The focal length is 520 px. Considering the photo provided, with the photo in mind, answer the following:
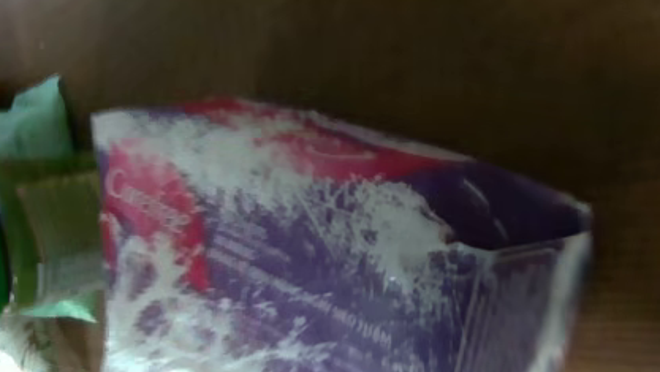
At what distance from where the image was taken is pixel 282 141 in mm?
111

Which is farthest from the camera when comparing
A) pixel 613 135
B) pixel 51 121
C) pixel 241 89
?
pixel 51 121

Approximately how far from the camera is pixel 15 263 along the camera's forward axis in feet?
0.665

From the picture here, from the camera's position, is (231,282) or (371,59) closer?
(231,282)

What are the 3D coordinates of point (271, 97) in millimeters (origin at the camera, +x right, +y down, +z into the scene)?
(-20, -31, 185)

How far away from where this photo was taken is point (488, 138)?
13.3 centimetres

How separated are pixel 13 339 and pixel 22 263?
5.49 inches

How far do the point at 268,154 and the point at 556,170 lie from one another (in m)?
0.069

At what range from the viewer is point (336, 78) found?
0.164m

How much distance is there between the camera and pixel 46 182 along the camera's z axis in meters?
0.219

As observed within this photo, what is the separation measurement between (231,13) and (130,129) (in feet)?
0.242

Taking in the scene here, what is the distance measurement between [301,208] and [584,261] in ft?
0.232

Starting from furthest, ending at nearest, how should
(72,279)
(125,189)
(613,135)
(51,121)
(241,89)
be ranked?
(51,121)
(72,279)
(241,89)
(125,189)
(613,135)

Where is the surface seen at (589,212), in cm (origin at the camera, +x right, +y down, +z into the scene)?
(6.2, 0.6, 11.8)

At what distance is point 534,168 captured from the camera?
0.126 meters

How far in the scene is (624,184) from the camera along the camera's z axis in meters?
0.113

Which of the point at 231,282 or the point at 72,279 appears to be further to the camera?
the point at 72,279

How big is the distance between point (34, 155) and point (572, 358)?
0.265m

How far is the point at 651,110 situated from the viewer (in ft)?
0.354

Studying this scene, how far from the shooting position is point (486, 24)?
13.0 centimetres

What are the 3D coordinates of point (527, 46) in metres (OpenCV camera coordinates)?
(0.048, -0.034, 0.124)

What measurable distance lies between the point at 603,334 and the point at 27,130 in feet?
0.915

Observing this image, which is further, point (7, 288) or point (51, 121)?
point (51, 121)
